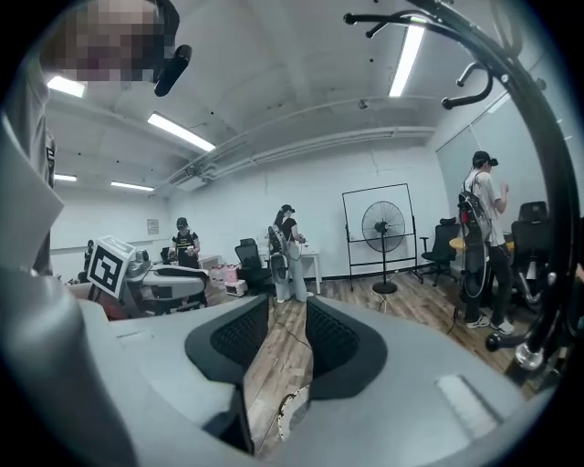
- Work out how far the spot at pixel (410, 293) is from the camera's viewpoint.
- 5.1ft
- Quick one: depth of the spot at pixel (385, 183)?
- 7.7ft
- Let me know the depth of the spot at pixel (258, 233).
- 10.3ft
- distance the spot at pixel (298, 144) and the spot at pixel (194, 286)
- 8.6ft
